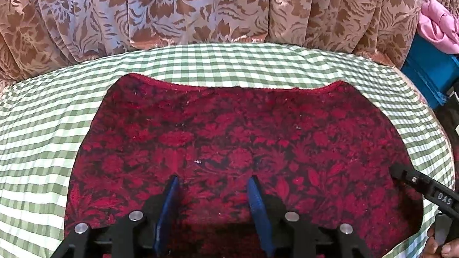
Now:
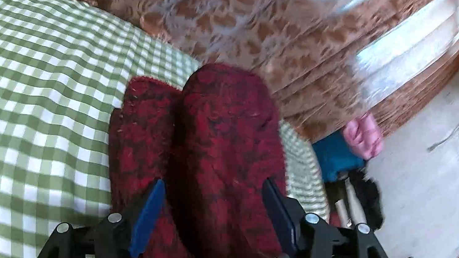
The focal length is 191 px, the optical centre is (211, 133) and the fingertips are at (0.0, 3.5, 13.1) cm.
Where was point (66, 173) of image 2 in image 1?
[59, 199]
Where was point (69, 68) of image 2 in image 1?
[63, 123]
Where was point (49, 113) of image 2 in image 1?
[49, 160]
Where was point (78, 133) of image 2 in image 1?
[67, 167]
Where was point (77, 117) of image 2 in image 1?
[67, 155]
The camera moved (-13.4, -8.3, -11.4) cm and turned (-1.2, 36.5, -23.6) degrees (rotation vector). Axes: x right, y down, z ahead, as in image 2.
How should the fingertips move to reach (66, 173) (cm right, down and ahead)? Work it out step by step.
Same point in image 1: (59, 199)
Lens distortion: too large to triangulate
Depth by eye ≈ 13.8 cm
Right of the camera ≈ -13.7 cm
Down from the camera ≈ 3.8 cm
From the fingertips = (right, down, depth) - fingertips = (-13.7, 3.8, 13.8) - (0.0, 3.5, 13.1) = (-13.7, 0.3, 0.7) cm
Would closing now pinch that exact spot? no
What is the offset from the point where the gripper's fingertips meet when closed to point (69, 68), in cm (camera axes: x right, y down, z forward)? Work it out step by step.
Same point in image 1: (63, 123)
Lens distortion: too large to triangulate
Depth by eye ≈ 18.8 cm
Right of the camera ≈ -18.8 cm
Down from the camera ≈ -8.7 cm
From the fingertips = (right, down, depth) - fingertips = (-18.8, -8.7, 18.8) - (0.0, 3.5, 13.1) = (-18.8, -12.2, 5.7) cm
Would closing now pinch that exact spot? no
